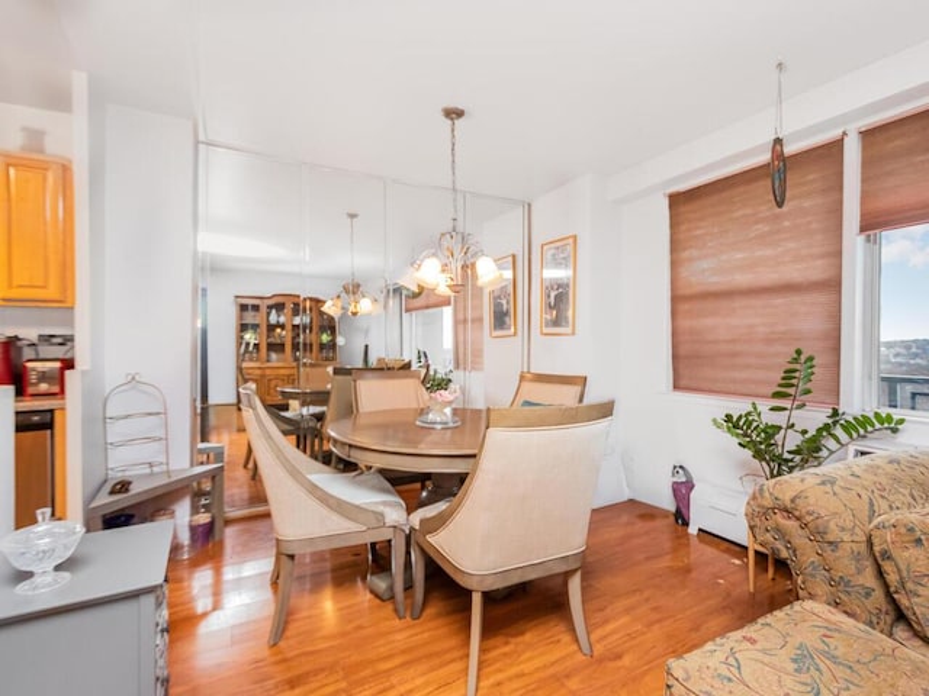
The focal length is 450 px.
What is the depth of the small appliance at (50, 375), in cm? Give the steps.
Edge pixels: (22, 367), (73, 367)
Physical span ≈ 23.8 cm
Span in pixels = 73 - 22 = 51 px
Depth = focal length · physical span / span in pixels = 450 · 23.8 / 51 = 210.0 cm
